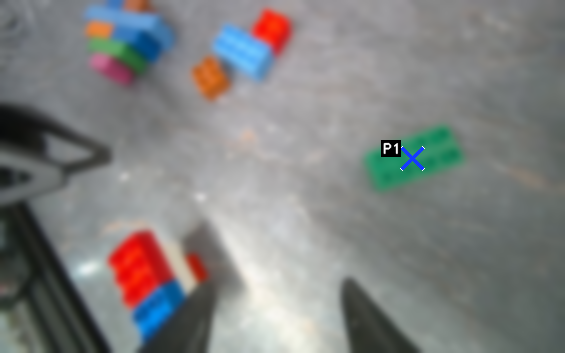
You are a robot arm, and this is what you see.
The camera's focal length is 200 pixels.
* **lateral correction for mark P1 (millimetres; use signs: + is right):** +107
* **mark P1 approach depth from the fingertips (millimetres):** 86
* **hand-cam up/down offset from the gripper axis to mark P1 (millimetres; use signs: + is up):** +29
